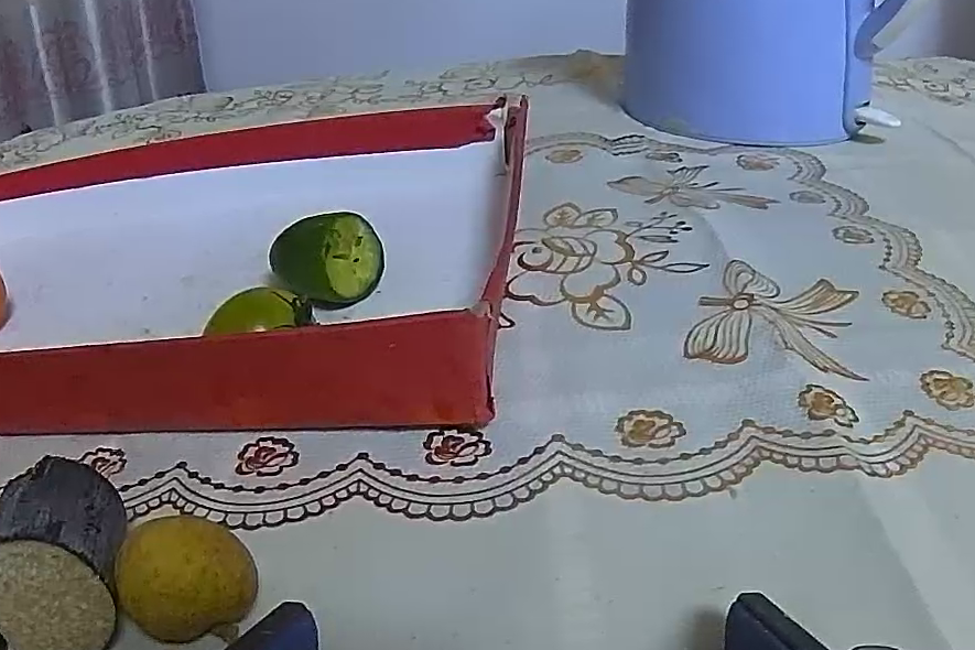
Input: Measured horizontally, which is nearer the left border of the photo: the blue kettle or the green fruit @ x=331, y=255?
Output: the green fruit
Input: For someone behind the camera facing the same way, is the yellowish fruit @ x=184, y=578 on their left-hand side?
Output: yes
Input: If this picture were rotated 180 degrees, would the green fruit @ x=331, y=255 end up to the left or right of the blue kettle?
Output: right
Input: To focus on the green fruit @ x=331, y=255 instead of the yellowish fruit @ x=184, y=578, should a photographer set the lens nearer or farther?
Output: farther
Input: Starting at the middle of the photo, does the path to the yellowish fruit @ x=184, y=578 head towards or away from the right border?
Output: away from
